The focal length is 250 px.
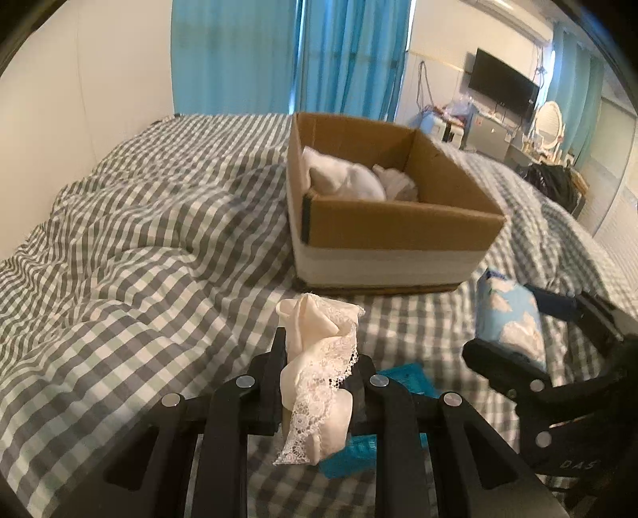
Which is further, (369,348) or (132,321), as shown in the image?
(369,348)

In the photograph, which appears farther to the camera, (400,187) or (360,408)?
(400,187)

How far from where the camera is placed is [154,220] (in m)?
0.209

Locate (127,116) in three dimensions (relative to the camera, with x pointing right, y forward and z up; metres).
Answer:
(-0.444, 0.378, 0.381)

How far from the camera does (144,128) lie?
1.500 ft

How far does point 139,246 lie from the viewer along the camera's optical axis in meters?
0.202

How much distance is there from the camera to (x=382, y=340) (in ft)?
0.649

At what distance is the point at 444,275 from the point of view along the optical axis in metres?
0.208

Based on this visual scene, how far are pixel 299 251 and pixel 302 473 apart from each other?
0.161 m

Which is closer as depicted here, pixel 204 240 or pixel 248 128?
pixel 204 240

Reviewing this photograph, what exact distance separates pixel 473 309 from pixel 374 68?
7.278ft

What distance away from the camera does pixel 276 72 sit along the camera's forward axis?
1.271 m

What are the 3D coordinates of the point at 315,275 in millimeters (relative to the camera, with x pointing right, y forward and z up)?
(5, 197, -2)

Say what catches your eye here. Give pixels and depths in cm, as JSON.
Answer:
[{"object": "bed", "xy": [140, 259], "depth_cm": 18.7}]

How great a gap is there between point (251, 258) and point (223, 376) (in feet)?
0.357

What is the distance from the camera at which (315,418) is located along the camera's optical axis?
67 mm

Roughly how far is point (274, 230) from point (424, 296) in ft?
0.548

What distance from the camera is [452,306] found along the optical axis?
0.223 metres
